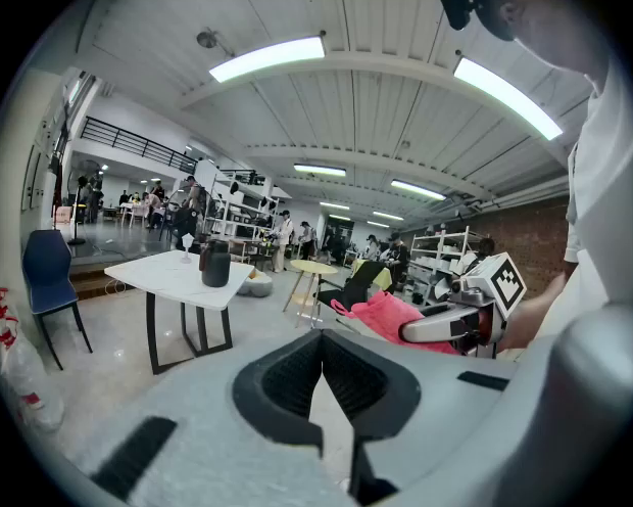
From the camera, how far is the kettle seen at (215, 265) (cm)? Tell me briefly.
Somewhere near 64 cm.
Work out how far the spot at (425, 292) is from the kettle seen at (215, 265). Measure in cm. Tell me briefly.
roughly 460 cm
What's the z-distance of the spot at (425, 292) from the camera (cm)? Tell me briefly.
Around 357 cm.
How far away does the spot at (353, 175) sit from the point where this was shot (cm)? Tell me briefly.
Approximately 378 cm.
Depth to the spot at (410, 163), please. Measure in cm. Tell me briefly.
It's about 249 cm away.
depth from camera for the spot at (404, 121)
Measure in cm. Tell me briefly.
154 cm, roughly.
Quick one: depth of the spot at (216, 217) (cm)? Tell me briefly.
Looks like 289 cm.
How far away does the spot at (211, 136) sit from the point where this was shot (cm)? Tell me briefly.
232 cm, roughly.
